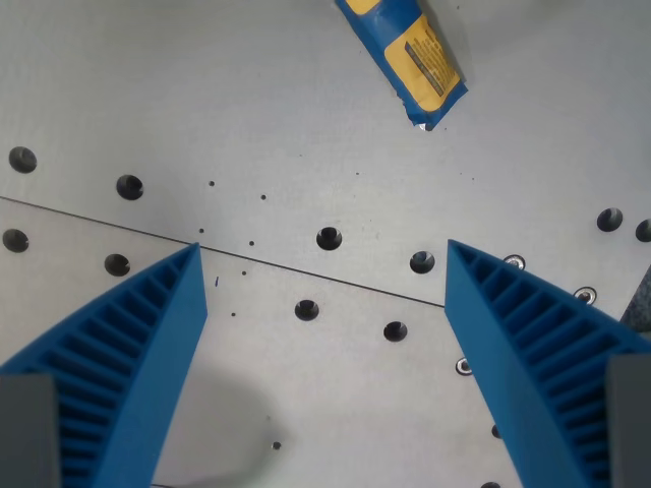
(1) Estimate the distance from the camera to the blue bag. Report lengths in mm. Leave out the unit. (Use "can't see it" if it's out of view.)
Solution: 357
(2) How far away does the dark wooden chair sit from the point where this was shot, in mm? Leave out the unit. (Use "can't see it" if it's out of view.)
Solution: can't see it
(3) For this image, is the grey perforated table at 254,102 less than 200 mm away from the camera? Write 1 for yes and 0 for no. (Use "can't see it" if it's out of view.)
Solution: 0
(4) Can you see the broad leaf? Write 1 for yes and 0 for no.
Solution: 0
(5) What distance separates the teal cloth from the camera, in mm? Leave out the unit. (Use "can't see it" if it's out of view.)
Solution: can't see it
